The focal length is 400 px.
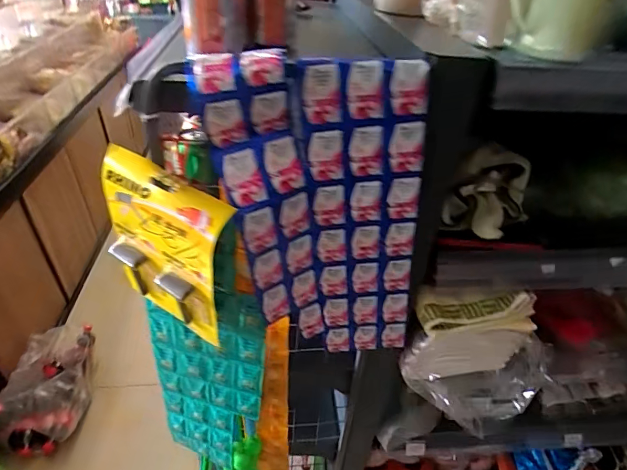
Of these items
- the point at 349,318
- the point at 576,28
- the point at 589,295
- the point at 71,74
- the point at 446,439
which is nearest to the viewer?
the point at 576,28

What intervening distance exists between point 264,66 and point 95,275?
171.9cm

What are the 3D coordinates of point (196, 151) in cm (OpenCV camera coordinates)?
(-16.2, -11.5, 55.6)

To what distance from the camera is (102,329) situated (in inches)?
67.56

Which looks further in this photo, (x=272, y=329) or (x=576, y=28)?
(x=272, y=329)

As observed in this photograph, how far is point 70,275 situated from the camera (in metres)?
1.856

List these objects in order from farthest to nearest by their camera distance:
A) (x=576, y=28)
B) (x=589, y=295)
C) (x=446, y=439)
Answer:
1. (x=446, y=439)
2. (x=589, y=295)
3. (x=576, y=28)

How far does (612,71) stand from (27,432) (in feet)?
5.802

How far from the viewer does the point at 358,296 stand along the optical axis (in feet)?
2.051

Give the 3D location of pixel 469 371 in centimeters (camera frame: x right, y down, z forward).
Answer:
(28.1, 24.5, 72.4)

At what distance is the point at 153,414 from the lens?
65.50 inches

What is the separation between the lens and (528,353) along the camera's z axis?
68.7cm

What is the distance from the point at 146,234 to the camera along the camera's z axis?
19.26 inches

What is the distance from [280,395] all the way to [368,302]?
0.287 metres

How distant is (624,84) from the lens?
1.504 feet

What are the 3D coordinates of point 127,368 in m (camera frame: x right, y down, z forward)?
(-0.765, 0.549, 1.653)

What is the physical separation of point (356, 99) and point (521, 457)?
1269 mm

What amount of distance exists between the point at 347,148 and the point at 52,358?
1.485 metres

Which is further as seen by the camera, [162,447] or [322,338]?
[162,447]

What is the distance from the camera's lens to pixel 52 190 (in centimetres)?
176.9

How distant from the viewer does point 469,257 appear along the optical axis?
608 mm

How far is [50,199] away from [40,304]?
0.457 m

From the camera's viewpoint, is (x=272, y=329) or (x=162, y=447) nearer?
(x=272, y=329)
